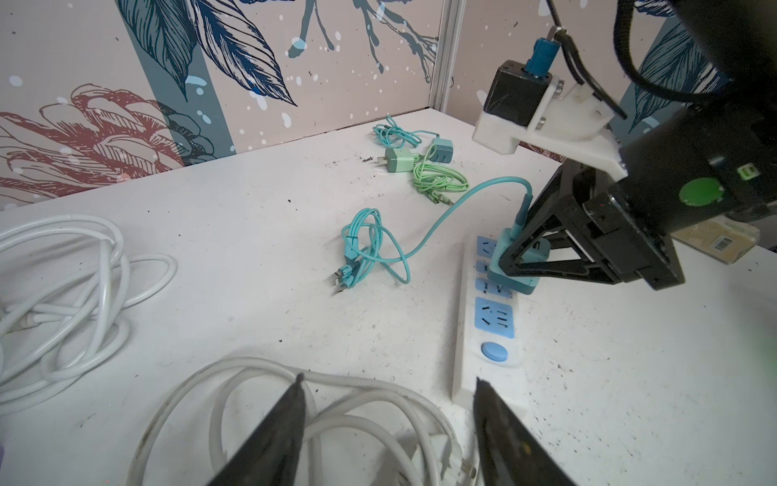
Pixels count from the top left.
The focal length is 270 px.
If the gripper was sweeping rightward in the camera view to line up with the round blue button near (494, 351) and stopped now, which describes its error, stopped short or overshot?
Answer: Stopped short.
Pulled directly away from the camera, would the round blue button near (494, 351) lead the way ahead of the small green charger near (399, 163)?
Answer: No.
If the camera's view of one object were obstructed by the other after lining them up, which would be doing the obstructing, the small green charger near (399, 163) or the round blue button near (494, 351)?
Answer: The round blue button.
